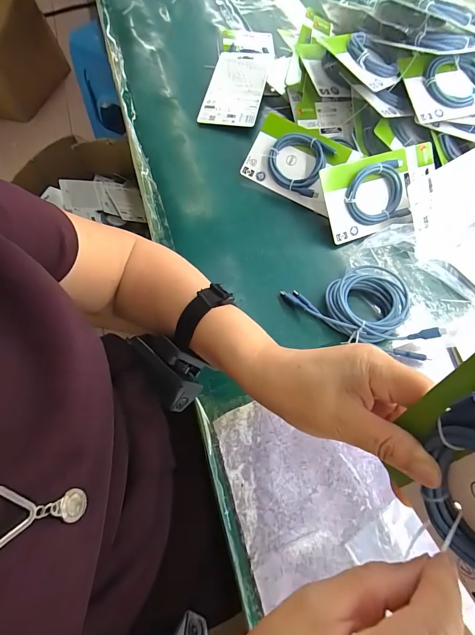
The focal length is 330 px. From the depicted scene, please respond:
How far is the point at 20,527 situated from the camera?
0.638 feet

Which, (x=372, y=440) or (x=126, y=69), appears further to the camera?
(x=126, y=69)

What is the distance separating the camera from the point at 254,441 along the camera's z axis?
338 millimetres

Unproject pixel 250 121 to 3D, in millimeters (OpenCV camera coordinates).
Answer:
(25, -333, 525)

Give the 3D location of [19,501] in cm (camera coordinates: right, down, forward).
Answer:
(-11.6, 9.8, 19.5)

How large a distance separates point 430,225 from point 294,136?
0.226 m

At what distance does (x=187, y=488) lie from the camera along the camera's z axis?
0.441m

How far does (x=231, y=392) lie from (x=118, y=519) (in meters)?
0.153

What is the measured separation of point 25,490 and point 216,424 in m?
0.177

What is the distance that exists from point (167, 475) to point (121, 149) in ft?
3.208

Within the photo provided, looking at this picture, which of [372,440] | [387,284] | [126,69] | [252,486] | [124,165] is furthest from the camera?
[124,165]

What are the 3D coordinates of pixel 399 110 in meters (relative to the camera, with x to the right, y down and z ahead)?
(0.232, -0.294, 0.422)

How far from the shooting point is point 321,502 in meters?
0.312

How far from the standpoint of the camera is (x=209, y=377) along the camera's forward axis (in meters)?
0.365

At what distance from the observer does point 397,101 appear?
1.376 ft

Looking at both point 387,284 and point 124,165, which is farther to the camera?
point 124,165

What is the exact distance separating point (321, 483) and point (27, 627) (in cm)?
22.9

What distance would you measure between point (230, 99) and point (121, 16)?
419 mm

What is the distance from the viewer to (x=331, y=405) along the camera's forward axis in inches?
7.53

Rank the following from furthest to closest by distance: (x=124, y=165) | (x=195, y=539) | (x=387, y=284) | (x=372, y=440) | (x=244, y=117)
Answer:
(x=124, y=165) → (x=244, y=117) → (x=195, y=539) → (x=387, y=284) → (x=372, y=440)

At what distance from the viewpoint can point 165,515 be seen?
0.342m

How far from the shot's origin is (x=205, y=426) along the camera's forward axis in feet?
1.134

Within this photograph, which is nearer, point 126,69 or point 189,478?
point 189,478
